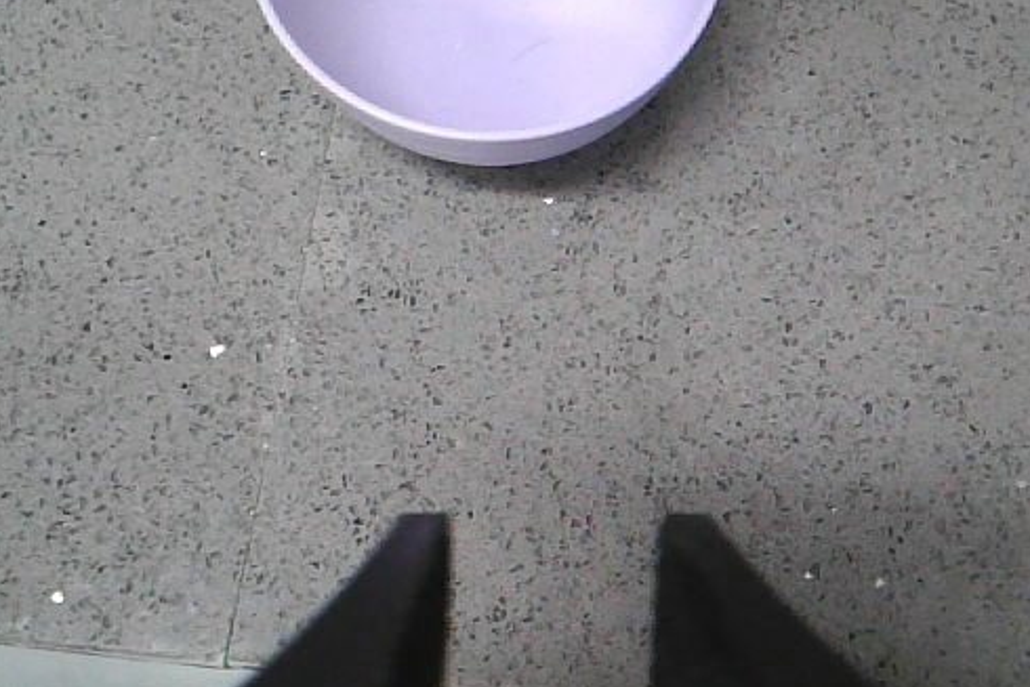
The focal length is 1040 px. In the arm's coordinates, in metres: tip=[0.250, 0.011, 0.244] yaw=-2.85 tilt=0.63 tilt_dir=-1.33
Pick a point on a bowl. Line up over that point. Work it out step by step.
Bowl: at (490, 11)
Going straight down, the gripper lands at: (517, 600)
Gap right in the picture ≈ -0.012 m
Gap up in the picture ≈ 0.186 m
Picture right, in the arm's axes = (cos(yaw), sin(yaw)) = (cos(-2.85), sin(-2.85)) = (-0.958, -0.287)
Picture up, in the arm's axes = (-sin(yaw), cos(yaw)) = (0.287, -0.958)
Move = gap right × picture right + gap up × picture up = -0.012 × (-0.958, -0.287) + 0.186 × (0.287, -0.958) = (0.065, -0.175) m
Goal = tip + move = (0.250, 0.011) + (0.065, -0.175) = (0.315, -0.164) m
Distance to move = √(0.065² + (-0.175)²) = 0.187 m
Lined up before moving (within 0.02 m)? 0.187 ≥ 0.02, so no
